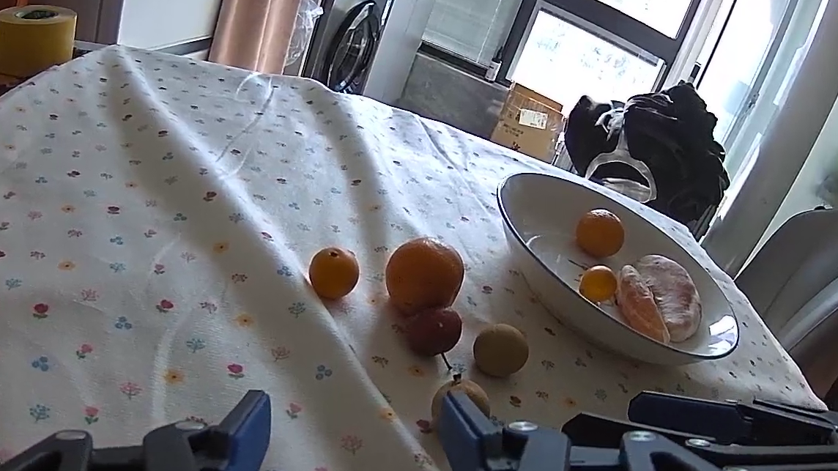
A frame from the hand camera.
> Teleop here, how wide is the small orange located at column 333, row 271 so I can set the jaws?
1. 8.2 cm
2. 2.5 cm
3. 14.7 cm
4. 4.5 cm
2
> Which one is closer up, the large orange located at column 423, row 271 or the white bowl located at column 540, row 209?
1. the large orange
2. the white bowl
1
